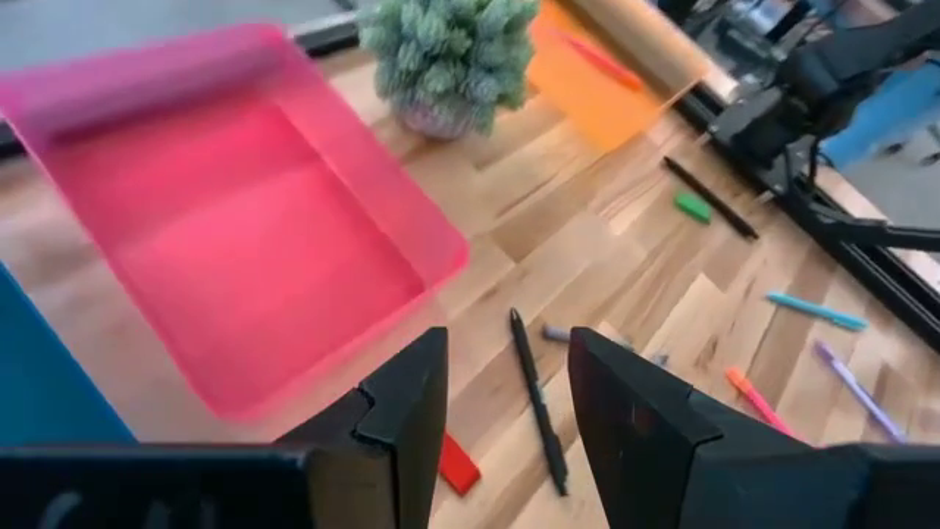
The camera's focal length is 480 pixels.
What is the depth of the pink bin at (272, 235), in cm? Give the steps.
Physical size: about 25.9 cm
Edges: (144, 49), (356, 353)
Size in pixels = sqrt((356 - 144)^2 + (353 - 49)^2) = 371 px
Depth = focal length * physical size / size in pixels = 480 * 25.9 / 371 = 33.5 cm
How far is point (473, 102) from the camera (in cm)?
38.2
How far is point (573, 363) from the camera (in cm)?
10.4
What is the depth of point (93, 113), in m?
0.335
